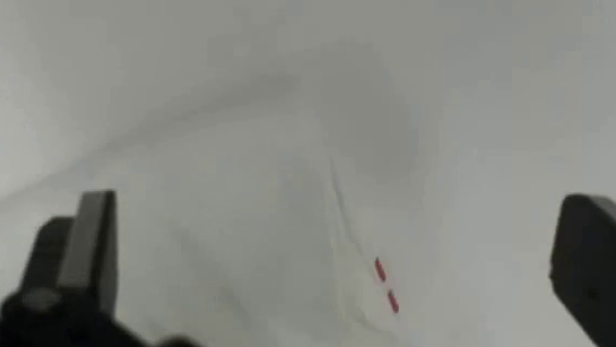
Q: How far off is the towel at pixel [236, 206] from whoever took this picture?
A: Approximately 31.6 cm.
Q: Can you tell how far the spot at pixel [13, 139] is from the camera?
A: Approximately 29.3 cm.
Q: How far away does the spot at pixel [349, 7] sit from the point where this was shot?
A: Approximately 29.4 cm.
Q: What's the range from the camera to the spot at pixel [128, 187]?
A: Approximately 30.7 cm.
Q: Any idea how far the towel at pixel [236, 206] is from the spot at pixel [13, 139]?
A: Approximately 9.0 cm.
